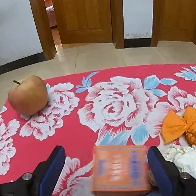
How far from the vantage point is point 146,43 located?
1.614 m

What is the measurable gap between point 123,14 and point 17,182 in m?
1.667

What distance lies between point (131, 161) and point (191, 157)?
0.172ft

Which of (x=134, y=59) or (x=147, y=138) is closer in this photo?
(x=147, y=138)

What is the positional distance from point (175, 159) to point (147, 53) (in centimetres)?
161.3

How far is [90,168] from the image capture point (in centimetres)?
15.3

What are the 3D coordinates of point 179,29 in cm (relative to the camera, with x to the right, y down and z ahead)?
(119.2, -106.4, 168.0)

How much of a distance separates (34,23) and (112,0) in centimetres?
90.0

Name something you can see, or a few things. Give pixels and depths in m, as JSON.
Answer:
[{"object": "blurred orange box", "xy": [121, 170], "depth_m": 0.106}, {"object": "flowered tablecloth", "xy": [68, 124], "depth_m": 0.207}, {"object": "apple", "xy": [28, 94], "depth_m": 0.200}, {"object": "twisted orange wrapper", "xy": [185, 127], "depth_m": 0.156}]

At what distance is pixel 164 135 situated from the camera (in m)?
0.164

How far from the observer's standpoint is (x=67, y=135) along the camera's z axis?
0.194 meters

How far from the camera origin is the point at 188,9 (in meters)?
1.438

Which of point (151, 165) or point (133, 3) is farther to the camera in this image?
point (133, 3)

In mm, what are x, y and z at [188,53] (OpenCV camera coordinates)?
(1154, -608, 1501)

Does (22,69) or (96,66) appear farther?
(22,69)

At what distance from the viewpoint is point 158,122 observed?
0.617 feet

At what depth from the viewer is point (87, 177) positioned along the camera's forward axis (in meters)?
0.144

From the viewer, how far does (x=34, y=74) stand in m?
1.478
